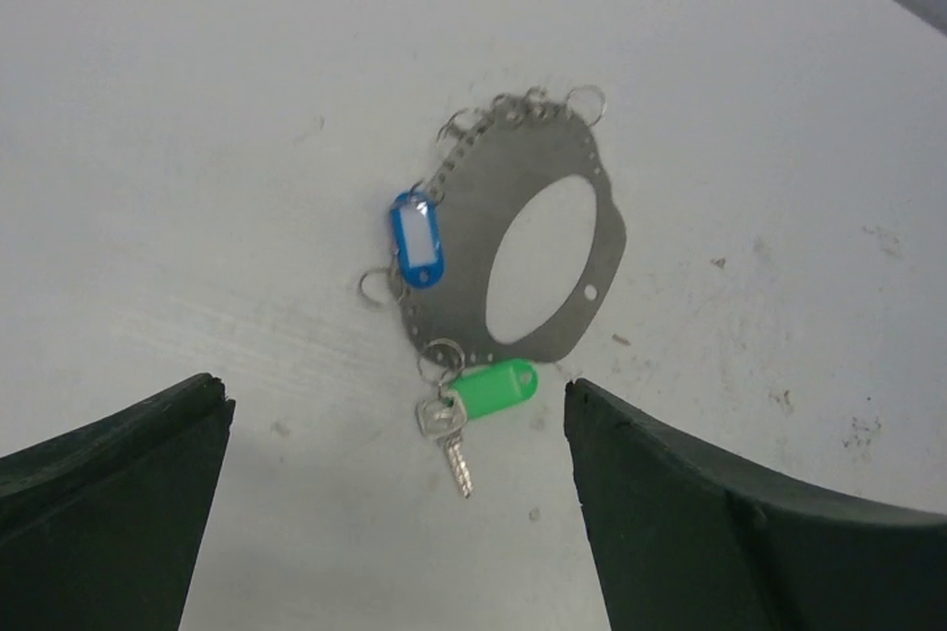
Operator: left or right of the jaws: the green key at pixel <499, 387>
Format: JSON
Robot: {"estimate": "right"}
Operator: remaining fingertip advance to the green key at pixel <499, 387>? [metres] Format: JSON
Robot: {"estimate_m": 0.077}
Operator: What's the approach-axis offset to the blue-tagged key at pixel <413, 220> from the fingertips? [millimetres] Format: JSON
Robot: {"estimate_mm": 141}
